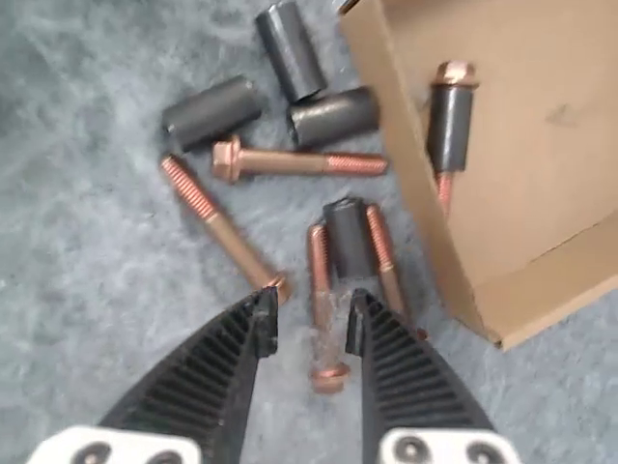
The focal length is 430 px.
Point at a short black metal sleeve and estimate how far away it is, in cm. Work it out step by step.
Location: (282, 29)
Endpoints: (269, 59), (311, 43)
Span in the image = sqrt((311 - 269)**2 + (59 - 43)**2) = 45 px
Actual span ~ 1.9 cm
Distance from the camera = focal length * actual span / span in the image = 430 * 1.9 / 45 = 18.2 cm
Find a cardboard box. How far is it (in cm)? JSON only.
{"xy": [524, 253], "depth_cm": 23.9}
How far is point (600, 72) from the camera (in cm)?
24.3
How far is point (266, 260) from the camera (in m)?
0.193
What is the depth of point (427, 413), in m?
0.086
